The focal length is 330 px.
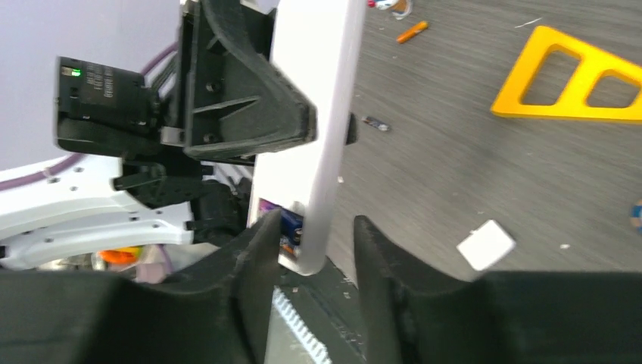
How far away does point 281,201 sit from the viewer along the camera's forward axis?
15.2 centimetres

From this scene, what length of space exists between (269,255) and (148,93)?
0.635 feet

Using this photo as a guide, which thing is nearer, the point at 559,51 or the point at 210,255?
the point at 210,255

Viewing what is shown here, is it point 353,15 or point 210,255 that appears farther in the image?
point 353,15

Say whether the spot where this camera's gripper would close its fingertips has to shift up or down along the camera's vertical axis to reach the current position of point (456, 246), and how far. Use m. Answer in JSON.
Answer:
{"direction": "down", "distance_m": 0.055}

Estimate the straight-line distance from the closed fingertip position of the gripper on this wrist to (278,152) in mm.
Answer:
37

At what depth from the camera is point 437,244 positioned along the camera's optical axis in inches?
15.10

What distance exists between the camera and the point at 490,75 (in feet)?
1.224

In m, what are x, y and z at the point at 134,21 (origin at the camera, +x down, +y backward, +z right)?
(-0.271, -0.544, -0.316)

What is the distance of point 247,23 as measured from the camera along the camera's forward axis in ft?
0.678

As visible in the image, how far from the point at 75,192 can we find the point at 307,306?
32.8 centimetres

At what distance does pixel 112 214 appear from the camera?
0.390m

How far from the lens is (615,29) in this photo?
308mm

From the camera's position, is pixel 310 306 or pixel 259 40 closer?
pixel 259 40

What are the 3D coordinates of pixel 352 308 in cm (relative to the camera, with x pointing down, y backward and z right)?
(16.8, -44.0, 4.0)

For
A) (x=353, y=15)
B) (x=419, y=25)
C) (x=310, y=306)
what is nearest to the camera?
(x=353, y=15)

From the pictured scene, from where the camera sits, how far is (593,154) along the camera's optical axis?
0.305m

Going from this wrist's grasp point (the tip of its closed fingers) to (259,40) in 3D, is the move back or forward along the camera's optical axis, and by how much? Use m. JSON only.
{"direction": "forward", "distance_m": 0.061}

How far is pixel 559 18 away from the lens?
33.8cm

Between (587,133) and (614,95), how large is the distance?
0.039 m

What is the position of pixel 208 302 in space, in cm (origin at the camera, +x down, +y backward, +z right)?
(2.0, -5.4, -1.9)

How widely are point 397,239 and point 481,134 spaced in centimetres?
15.9

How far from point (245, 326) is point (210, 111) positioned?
0.404ft

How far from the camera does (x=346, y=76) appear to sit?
0.442 feet

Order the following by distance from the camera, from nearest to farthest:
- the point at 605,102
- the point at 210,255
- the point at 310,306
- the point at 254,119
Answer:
the point at 210,255, the point at 254,119, the point at 605,102, the point at 310,306

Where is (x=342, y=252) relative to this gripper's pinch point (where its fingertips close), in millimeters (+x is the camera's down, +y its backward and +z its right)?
(82, -315, 31)
